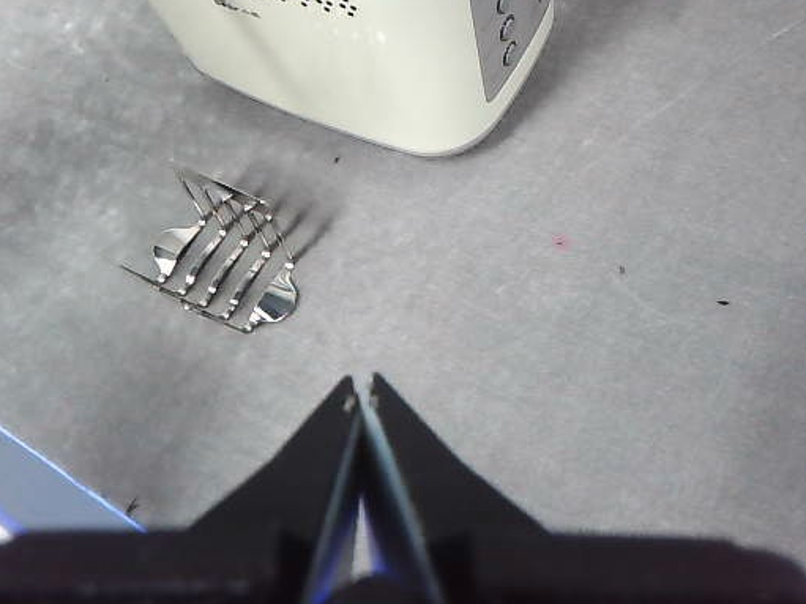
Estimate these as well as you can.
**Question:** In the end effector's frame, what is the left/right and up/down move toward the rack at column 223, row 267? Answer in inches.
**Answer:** Left by 4 in, down by 4 in

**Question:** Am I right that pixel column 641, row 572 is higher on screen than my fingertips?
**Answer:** No

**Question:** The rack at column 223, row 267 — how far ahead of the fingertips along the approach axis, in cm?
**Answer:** 32 cm

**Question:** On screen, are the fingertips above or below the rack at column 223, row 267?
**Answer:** Below

